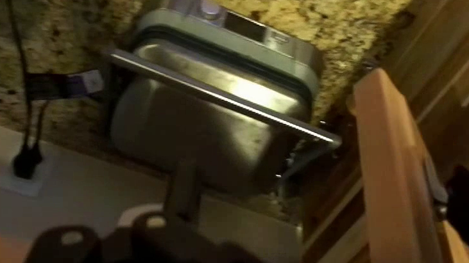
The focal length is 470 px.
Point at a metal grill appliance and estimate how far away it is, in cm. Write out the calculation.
Position in the image: (217, 101)
Edges: (111, 54), (337, 146)
Size in pixels = sqrt((337 - 111)^2 + (146 - 54)^2) = 244 px
Real size ≈ 31.8 cm
Depth = focal length * real size / size in pixels = 470 * 31.8 / 244 = 61.3 cm
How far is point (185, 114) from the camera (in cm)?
70.5
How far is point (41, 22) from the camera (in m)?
0.803
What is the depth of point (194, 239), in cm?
10.6
